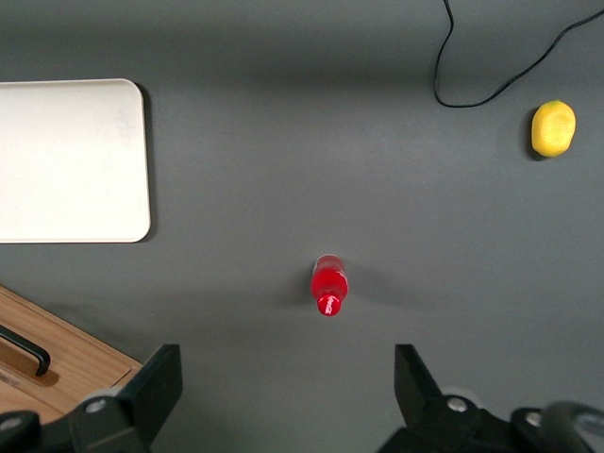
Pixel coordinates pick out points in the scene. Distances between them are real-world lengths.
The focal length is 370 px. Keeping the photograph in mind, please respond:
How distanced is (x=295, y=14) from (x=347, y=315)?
49.5 centimetres

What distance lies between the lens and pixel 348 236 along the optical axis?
1.978ft

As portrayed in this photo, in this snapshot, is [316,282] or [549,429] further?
[316,282]

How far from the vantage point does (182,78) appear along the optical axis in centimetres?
58.6

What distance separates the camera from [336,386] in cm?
63.5

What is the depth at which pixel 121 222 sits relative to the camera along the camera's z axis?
618 mm

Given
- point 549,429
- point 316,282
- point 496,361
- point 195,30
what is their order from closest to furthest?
1. point 549,429
2. point 316,282
3. point 195,30
4. point 496,361

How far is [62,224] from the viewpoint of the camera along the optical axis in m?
0.624

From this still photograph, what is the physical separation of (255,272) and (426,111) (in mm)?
381

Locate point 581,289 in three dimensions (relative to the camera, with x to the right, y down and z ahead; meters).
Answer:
(0.453, 0.103, 0.594)

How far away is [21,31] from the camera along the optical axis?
590 millimetres

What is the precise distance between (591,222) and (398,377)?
618 mm

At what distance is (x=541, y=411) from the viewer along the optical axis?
4.20 inches

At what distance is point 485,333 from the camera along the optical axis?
0.610 m

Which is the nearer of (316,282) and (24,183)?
(316,282)

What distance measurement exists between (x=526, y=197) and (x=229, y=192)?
0.481 meters

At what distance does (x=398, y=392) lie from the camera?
5.31 inches

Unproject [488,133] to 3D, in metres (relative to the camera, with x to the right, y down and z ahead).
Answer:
(0.287, -0.148, 0.572)

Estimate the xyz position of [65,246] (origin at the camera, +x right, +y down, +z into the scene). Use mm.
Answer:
(-421, 35, 629)

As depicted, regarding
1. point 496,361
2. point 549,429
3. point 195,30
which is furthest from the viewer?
point 496,361

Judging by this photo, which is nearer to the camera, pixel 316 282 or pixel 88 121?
pixel 316 282

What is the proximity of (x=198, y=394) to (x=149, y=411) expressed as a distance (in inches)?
23.76

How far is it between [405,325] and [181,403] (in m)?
0.424
